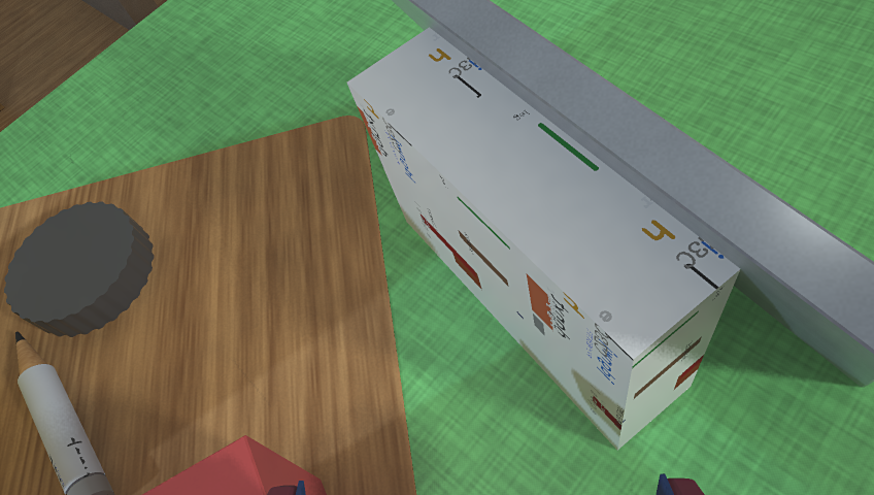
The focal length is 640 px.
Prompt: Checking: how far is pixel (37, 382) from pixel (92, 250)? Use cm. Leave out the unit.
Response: 5.5

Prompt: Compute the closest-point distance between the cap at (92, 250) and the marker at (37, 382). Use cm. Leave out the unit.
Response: 0.5

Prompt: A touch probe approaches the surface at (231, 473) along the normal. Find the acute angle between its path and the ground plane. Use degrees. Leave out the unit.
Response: 90

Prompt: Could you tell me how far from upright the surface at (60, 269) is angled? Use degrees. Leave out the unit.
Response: 90

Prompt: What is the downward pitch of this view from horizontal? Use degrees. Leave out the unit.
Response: 57

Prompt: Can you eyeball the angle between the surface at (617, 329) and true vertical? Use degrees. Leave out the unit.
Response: 90

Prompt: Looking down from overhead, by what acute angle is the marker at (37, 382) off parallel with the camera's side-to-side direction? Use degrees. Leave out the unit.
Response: 50

